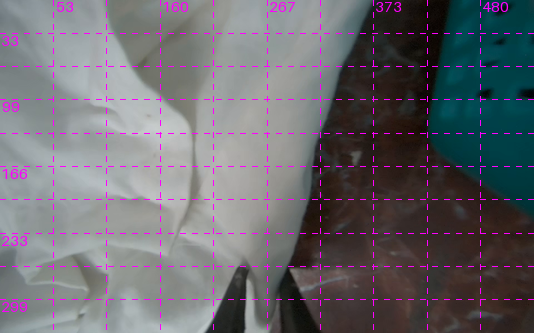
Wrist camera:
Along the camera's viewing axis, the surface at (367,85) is 8.0 cm out.
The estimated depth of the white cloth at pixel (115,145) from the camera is 8.9 cm.
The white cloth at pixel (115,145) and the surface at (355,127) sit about 11.1 cm from each other.
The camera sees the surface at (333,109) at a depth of 8.4 cm.
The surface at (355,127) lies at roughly 8.4 cm from the camera.
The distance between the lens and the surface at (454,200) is 8.4 cm.
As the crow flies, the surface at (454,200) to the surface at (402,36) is 7.0 cm.
